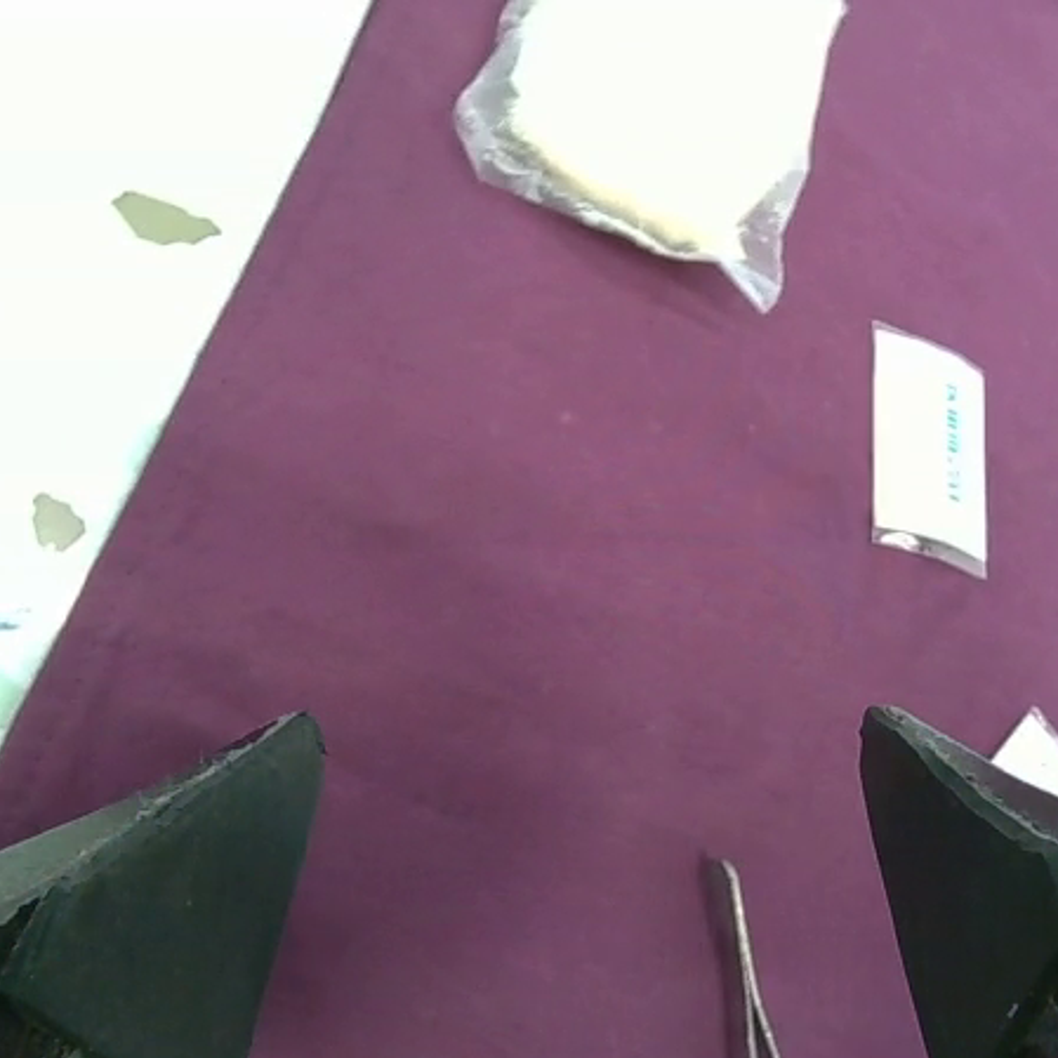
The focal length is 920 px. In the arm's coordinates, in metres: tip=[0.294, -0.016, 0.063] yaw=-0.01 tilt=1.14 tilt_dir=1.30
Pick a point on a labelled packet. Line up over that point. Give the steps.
Labelled packet: pixel (927, 387)
Going straight down, the gripper lands at: (475, 739)
Offset right in the image ≈ 0.144 m
Offset up in the image ≈ 0.112 m
Image right, in the arm's axes = (cos(yaw), sin(yaw)) = (cos(-0.01), sin(-0.01)) = (1.000, -0.010)
Image up, in the arm's axes = (-sin(yaw), cos(yaw)) = (0.010, 1.000)
Move = offset right × image right + offset up × image up = 0.144 × (1.000, -0.010) + 0.112 × (0.010, 1.000) = (0.145, 0.111) m
Goal = tip + move = (0.294, -0.016) + (0.145, 0.111) = (0.439, 0.095) m
Distance to move = √(0.145² + 0.111²) = 0.183 m
Lined up before moving (within 0.02 m)? 0.183 ≥ 0.02, so no
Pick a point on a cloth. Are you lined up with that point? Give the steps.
Cloth: pixel (498, 500)
Going straight down, the gripper lands at: (475, 739)
Offset right in the image ≈ 0.003 m
Offset up in the image ≈ 0.053 m
Image right, in the arm's axes = (cos(yaw), sin(yaw)) = (cos(-0.01), sin(-0.01)) = (1.000, -0.010)
Image up, in the arm's axes = (-sin(yaw), cos(yaw)) = (0.010, 1.000)
Move = offset right × image right + offset up × image up = 0.003 × (1.000, -0.010) + 0.053 × (0.010, 1.000) = (0.004, 0.053) m
Goal = tip + move = (0.294, -0.016) + (0.004, 0.053) = (0.298, 0.037) m
Distance to move = √(0.004² + 0.053²) = 0.053 m
Lined up (within 0.02 m)? 0.053 ≥ 0.02, so no
